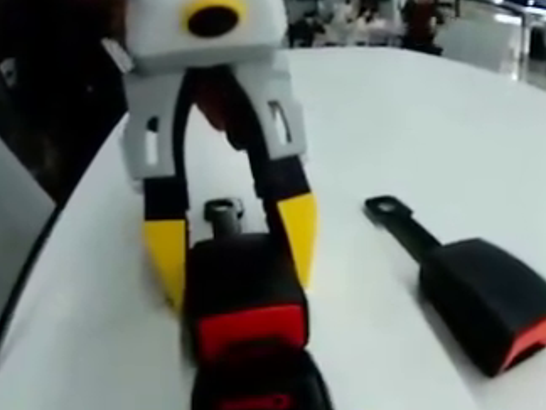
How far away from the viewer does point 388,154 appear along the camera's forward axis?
1.126ft

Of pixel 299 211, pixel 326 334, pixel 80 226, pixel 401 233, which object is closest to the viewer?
pixel 326 334

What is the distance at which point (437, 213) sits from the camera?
245 mm

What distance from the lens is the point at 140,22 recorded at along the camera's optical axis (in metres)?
0.130

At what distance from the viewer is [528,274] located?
13.8cm

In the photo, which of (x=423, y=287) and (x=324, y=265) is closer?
(x=423, y=287)

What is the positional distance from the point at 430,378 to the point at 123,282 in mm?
178

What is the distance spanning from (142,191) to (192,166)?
0.589 feet

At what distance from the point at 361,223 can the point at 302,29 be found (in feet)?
18.478

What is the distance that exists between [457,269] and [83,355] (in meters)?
0.191

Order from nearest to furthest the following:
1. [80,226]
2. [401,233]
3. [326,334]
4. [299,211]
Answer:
1. [326,334]
2. [299,211]
3. [401,233]
4. [80,226]

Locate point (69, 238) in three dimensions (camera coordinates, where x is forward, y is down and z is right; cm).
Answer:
(25.3, 2.2, -16.3)

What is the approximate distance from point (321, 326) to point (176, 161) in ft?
0.357

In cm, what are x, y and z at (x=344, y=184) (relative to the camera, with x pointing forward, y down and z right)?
(28.9, -1.8, 5.9)

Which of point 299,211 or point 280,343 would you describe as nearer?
point 280,343

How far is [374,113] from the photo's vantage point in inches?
18.80

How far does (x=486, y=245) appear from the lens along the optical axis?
0.542 feet

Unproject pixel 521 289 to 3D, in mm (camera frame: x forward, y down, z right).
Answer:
(129, 32, 113)

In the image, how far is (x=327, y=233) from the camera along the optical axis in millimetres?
230

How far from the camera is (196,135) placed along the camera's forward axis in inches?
17.28

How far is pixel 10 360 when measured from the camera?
14.6 cm

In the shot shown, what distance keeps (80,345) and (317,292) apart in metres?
0.131

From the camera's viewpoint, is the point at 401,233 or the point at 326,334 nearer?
the point at 326,334
